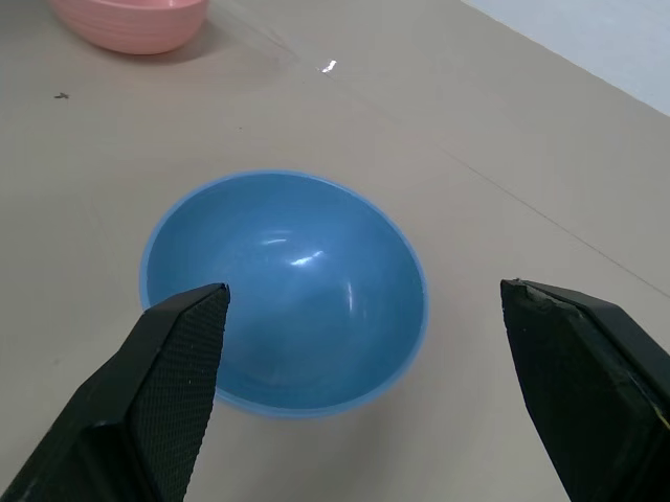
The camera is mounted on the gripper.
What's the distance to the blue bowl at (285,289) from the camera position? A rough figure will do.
around 9 inches
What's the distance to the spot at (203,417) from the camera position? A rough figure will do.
around 3 inches
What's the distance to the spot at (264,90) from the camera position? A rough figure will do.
around 14 inches
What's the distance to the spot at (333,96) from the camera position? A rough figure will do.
around 16 inches
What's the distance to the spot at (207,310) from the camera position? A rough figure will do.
around 3 inches
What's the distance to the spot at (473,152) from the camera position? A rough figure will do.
around 16 inches
